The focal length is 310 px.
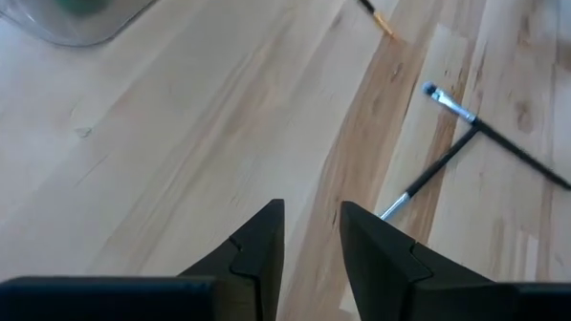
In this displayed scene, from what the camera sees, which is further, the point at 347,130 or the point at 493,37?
the point at 493,37

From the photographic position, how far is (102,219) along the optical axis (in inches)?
6.45

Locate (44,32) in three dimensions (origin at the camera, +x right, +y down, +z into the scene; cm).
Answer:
(-15.2, -8.1, 19.4)

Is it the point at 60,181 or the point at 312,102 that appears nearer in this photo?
the point at 60,181

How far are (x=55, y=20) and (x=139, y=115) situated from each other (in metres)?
0.085

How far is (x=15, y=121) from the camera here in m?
0.171

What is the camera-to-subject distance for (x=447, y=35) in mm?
298

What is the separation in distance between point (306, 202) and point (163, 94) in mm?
116

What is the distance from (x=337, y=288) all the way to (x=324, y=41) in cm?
18.8

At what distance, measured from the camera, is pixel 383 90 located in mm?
251

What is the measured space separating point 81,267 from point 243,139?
112 millimetres

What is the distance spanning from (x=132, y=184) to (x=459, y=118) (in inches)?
9.98

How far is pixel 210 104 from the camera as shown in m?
0.206

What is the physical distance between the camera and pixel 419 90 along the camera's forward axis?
26.1cm

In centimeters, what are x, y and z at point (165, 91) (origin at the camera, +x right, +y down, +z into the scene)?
(-7.8, -4.5, 20.1)

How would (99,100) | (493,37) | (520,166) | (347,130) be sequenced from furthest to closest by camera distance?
(493,37), (520,166), (347,130), (99,100)

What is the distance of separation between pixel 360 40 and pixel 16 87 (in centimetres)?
24.3

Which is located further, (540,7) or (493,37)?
(540,7)

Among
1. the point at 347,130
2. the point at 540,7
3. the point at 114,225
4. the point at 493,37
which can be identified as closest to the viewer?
the point at 114,225

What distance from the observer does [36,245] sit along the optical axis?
15.2 centimetres

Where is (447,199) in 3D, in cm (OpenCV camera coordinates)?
(11.9, 2.9, 22.7)

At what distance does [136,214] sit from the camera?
0.169 meters

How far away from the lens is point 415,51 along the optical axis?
0.913 feet
